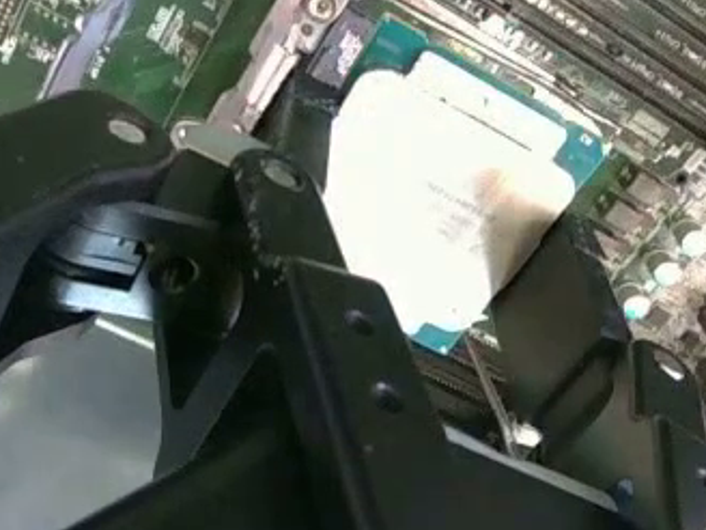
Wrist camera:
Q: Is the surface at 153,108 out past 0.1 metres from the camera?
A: Yep.
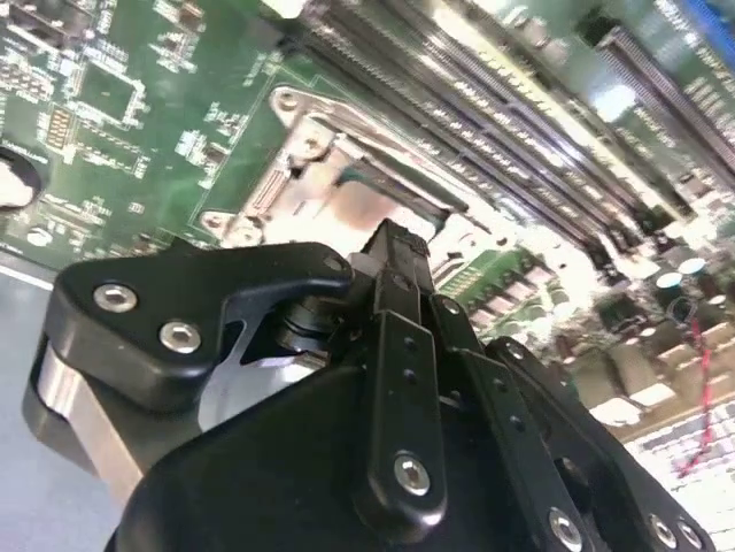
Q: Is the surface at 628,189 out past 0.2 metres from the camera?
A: Nope.
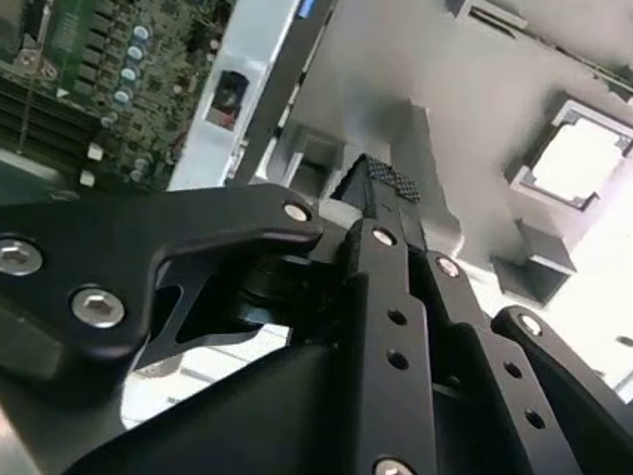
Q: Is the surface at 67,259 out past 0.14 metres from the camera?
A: Nope.
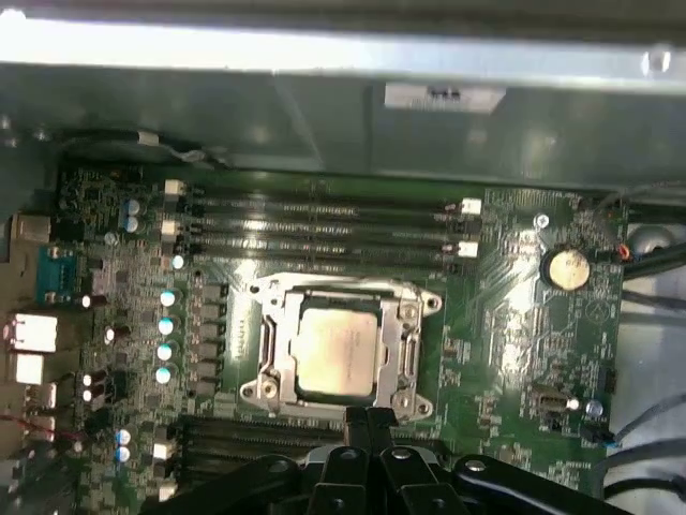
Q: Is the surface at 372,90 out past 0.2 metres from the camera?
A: Nope.
